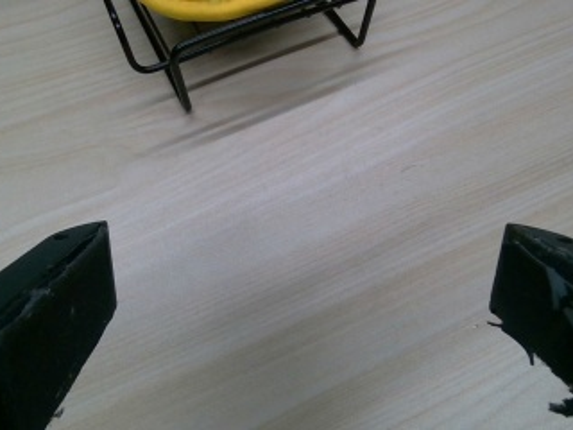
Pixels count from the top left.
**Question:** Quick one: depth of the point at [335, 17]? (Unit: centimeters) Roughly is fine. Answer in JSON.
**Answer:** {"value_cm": 24}

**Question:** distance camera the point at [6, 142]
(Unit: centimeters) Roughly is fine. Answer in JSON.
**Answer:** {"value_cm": 19}

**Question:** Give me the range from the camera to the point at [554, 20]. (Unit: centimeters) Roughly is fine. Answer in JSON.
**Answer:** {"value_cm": 25}

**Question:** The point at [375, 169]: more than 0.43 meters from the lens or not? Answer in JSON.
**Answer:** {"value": false}

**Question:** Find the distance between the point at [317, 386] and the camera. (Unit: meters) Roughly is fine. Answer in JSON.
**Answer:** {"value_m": 0.15}

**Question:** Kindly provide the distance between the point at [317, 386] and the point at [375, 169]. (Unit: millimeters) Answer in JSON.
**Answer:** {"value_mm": 105}

